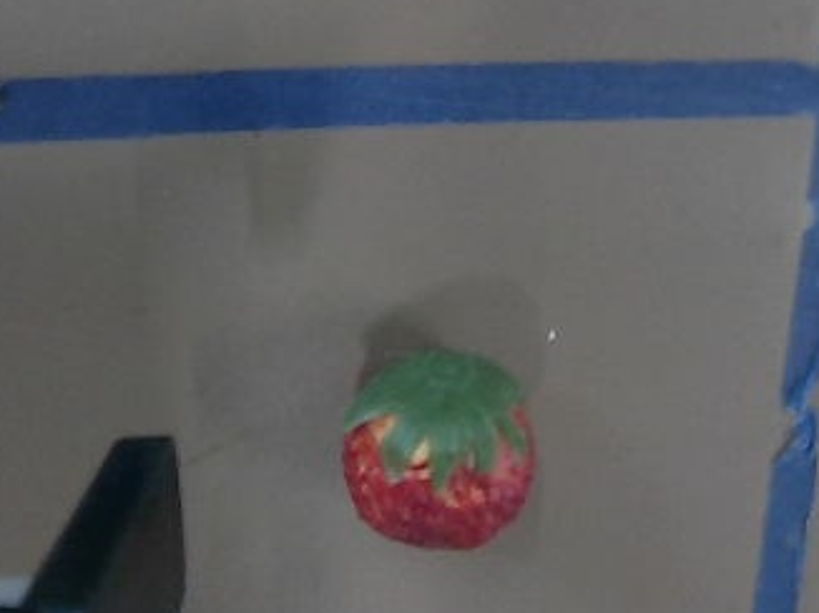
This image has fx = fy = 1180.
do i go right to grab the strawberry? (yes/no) No
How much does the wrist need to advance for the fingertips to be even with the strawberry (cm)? 2.1 centimetres
